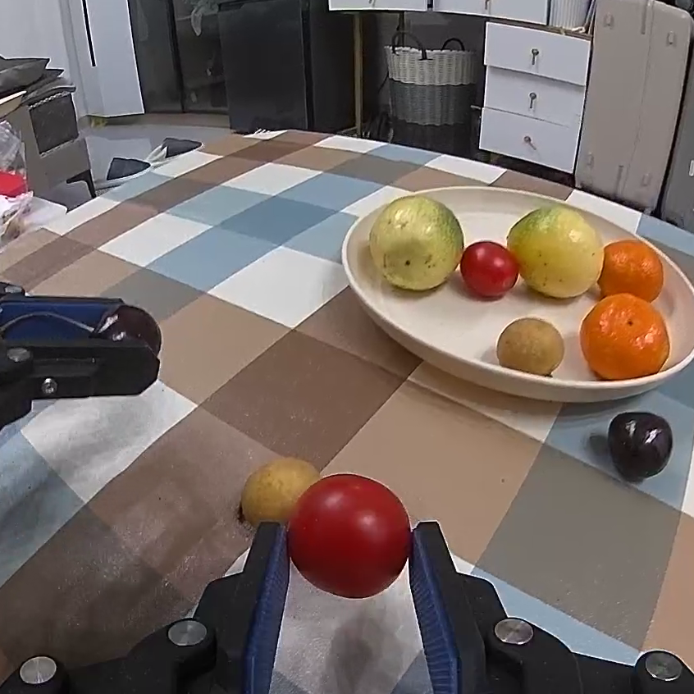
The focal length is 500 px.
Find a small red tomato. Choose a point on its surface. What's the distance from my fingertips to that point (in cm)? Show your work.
Where the fingertips would meet: at (352, 552), depth ≈ 12.9 cm
Small red tomato: at (489, 267), depth ≈ 24.0 cm
Ahead = object depth − fingertip depth = 24.0 − 12.9 = 11.1 cm
Right of the fingertips ≈ 7.0 cm
Down from the fingertips ≈ -11.0 cm
Straight-line distance = √(ahead² + right² + down²) = √(11.1² + 7.0² + (-11.0)²) = 17.1 cm
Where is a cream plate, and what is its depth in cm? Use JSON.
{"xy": [448, 326], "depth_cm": 23.7}
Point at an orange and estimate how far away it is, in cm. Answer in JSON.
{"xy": [621, 338], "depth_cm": 19.0}
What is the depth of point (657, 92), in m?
1.06
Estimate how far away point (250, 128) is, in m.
2.07
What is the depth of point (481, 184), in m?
0.38
